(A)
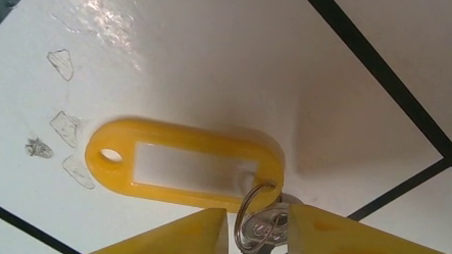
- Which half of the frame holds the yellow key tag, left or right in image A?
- Left
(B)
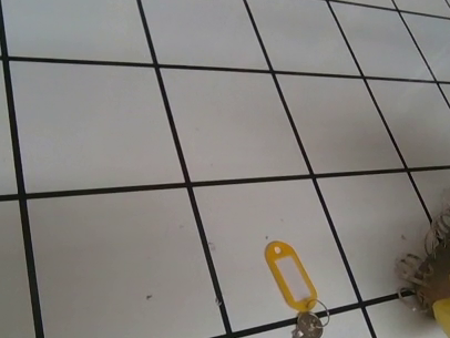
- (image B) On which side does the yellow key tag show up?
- Right
